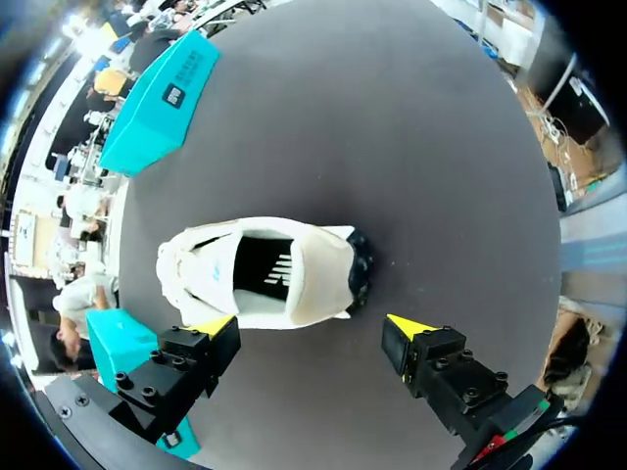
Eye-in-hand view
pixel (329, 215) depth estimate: 0.227 m
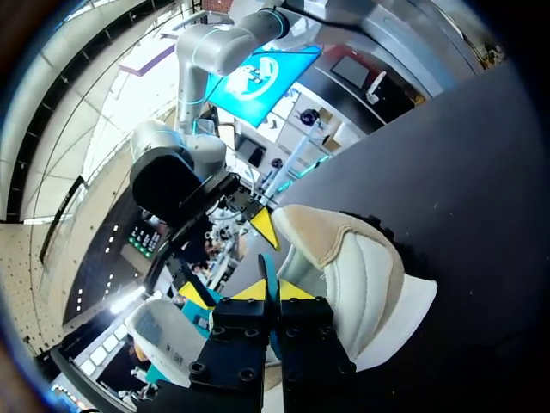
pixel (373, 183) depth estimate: 0.257 m
